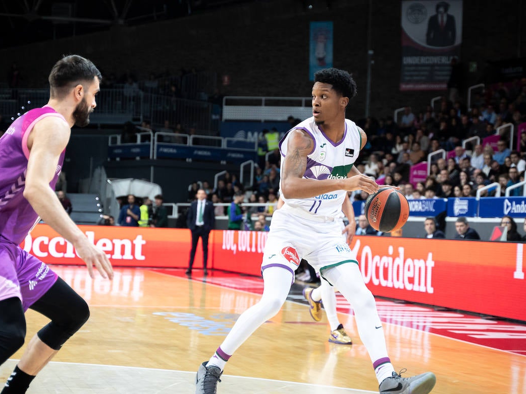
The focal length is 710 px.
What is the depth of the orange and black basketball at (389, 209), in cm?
474.2
